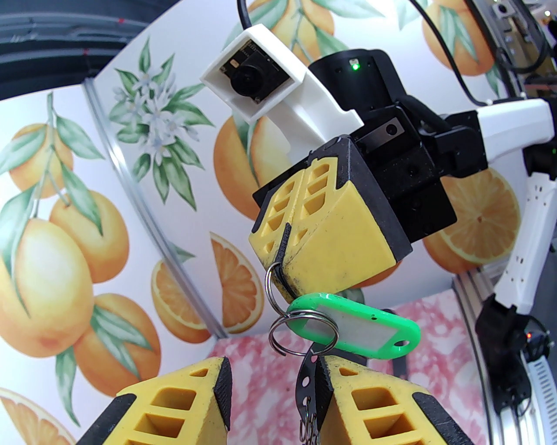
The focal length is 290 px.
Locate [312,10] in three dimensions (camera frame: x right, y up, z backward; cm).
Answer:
(8.6, 45.3, -48.9)

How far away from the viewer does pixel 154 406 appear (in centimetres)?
5.7

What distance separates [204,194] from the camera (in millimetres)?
737

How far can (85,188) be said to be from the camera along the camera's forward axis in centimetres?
64.4

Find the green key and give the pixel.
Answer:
(360,329)

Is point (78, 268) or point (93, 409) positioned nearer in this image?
point (93, 409)

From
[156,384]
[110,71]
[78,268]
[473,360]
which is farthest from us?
[110,71]

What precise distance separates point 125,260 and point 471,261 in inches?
35.07

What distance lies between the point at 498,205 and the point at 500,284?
0.327 m

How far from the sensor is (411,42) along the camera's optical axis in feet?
1.506

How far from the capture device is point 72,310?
20.37 inches

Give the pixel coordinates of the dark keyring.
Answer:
[305, 379]

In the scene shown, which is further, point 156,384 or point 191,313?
point 191,313

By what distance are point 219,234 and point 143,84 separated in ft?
1.521

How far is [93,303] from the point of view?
577 mm

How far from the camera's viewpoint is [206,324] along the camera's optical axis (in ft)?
2.919

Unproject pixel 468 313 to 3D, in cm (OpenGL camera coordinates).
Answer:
(41.6, -19.0, -49.3)

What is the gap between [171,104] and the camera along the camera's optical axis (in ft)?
2.180

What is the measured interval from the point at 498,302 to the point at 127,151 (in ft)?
3.025
